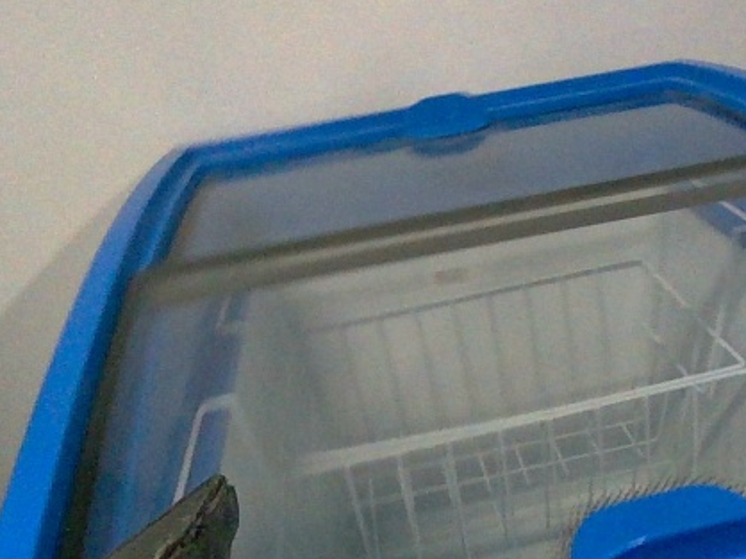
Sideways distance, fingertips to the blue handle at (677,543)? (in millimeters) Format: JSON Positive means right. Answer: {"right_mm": 69}
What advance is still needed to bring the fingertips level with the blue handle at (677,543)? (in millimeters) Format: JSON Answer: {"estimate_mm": 106}
